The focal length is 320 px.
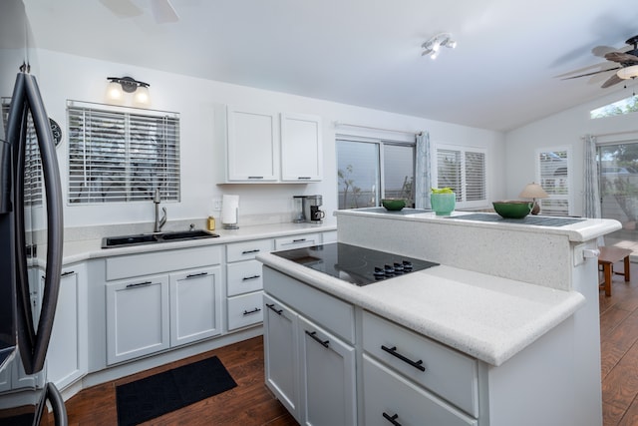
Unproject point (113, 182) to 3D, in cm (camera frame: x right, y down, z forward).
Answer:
(-174, -26, 269)

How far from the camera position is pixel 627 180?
523 cm

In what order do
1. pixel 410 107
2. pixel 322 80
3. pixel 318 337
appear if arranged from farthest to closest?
pixel 410 107
pixel 322 80
pixel 318 337

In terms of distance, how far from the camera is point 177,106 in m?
2.96

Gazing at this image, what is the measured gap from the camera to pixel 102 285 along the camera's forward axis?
83.0 inches

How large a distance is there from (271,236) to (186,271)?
0.75 metres

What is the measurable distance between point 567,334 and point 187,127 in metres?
3.09

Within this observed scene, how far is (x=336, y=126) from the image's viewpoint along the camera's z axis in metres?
4.05

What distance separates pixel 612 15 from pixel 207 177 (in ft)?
13.9

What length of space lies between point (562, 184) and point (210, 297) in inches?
253

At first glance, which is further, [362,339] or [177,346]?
[177,346]

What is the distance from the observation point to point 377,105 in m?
4.31

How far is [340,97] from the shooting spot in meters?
3.91

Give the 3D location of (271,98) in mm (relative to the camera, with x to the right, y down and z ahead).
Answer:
(-522, -1264, 3514)

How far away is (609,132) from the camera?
5.25 metres

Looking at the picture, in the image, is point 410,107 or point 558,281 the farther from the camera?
point 410,107

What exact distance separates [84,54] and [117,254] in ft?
5.40

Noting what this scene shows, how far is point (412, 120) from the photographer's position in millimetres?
4938

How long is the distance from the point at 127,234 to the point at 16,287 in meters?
2.26

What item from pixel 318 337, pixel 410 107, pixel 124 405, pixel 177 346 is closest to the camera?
pixel 318 337

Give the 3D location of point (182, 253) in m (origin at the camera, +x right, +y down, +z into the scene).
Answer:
(-1.02, 0.31, 2.39)

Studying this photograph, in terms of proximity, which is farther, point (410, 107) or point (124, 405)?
point (410, 107)

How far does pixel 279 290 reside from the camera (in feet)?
5.57
